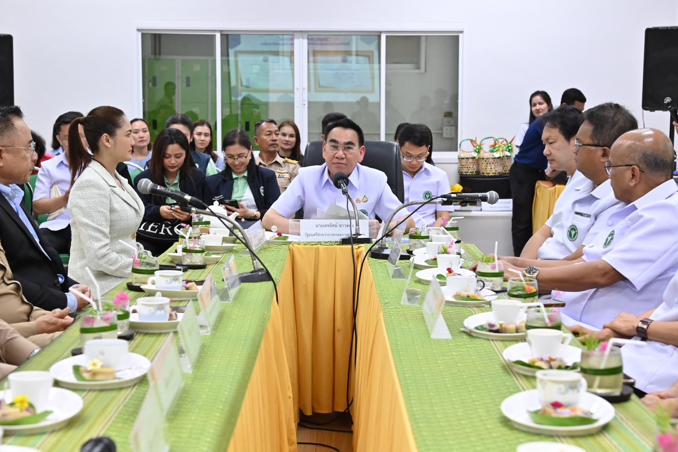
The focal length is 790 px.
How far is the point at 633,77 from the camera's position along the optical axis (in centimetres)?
778

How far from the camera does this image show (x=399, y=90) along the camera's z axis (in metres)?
7.90

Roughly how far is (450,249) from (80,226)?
1461mm

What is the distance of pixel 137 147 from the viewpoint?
594 centimetres

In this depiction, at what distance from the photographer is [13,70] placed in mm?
7043

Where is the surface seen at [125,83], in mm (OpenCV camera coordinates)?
(-2077, -1391, 7713)

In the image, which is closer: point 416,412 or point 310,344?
point 416,412

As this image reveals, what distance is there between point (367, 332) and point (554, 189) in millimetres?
3522

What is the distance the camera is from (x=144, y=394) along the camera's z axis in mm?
1478

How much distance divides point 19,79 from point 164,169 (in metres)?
3.79

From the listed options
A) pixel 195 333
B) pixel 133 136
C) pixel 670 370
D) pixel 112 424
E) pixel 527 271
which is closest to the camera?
pixel 112 424

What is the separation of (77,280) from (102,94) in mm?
4866

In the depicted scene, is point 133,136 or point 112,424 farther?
point 133,136

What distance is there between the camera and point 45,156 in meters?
5.85

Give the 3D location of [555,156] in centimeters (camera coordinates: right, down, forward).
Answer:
(97, -31, 357)

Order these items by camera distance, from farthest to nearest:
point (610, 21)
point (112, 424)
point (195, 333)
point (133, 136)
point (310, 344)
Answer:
point (610, 21), point (133, 136), point (310, 344), point (195, 333), point (112, 424)

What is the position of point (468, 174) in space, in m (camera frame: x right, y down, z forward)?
(1.19, -0.47, 7.34)

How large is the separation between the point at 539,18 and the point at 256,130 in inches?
127

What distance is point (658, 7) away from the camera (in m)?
7.69

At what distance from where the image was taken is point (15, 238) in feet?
8.86

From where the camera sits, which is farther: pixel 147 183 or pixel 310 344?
pixel 310 344

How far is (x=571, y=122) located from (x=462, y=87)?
4416 millimetres

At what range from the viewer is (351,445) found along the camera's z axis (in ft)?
10.2
